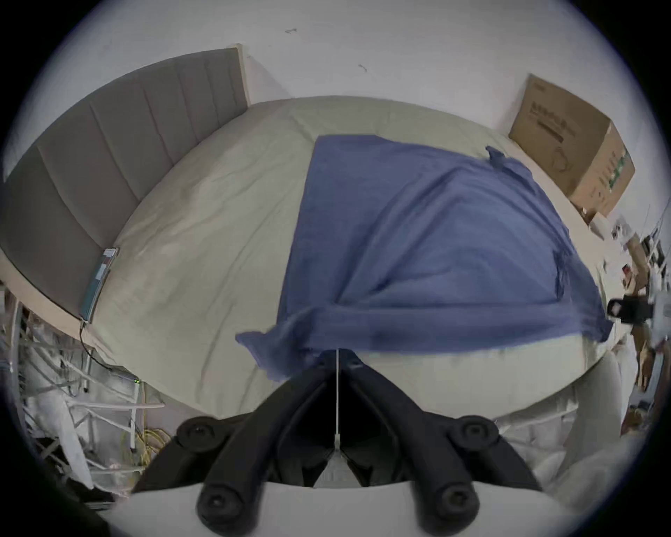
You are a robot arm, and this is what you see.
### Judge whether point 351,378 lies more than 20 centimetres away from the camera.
nope

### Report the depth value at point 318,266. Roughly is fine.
22 centimetres

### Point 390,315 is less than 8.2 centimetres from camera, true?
nope

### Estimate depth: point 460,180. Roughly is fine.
31 centimetres

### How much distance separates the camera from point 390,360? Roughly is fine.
17 centimetres

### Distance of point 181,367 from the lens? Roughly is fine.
15 centimetres

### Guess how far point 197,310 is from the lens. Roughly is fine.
19 centimetres

